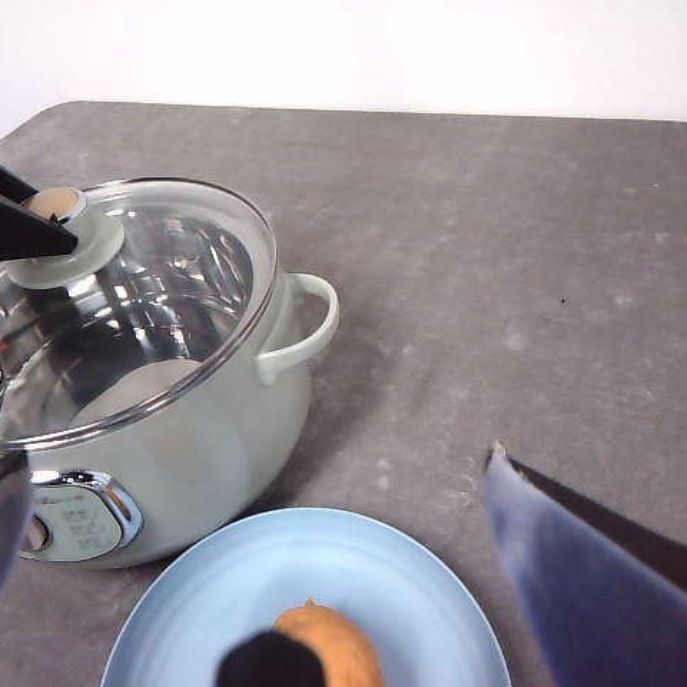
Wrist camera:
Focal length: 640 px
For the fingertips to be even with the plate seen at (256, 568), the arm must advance 18.7 centimetres.
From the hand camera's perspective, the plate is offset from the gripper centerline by 18.7 centimetres down.
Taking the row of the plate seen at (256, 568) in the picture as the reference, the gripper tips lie above it.
